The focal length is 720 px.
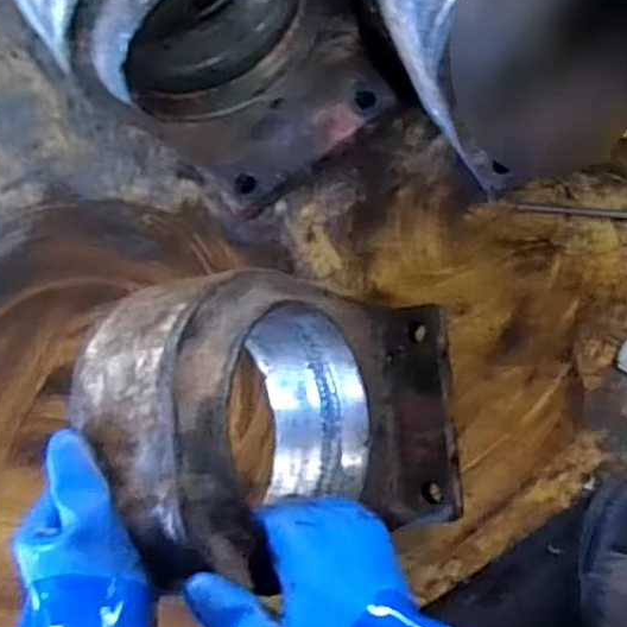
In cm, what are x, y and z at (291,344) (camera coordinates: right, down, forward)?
(-1.2, 2.7, 61.6)

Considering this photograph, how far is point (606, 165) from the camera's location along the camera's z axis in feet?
2.345

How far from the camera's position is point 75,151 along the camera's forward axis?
2.885ft

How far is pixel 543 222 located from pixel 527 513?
304mm

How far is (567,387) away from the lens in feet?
2.294

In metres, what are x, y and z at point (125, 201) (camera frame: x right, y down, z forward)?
(-0.189, -0.120, 0.854)

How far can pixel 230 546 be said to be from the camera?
1.548 feet

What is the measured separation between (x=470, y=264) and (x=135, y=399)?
1.288ft

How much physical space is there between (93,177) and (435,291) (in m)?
0.398

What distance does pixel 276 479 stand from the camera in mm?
641

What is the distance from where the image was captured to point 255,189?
2.570 feet

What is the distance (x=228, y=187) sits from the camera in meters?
0.789

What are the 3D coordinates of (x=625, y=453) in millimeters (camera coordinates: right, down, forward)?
(318, 143, 678)

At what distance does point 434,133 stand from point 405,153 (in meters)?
0.038

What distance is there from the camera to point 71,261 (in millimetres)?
867

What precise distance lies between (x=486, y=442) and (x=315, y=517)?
0.295 metres

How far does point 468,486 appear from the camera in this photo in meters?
0.713

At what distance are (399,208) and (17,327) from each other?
0.435 meters
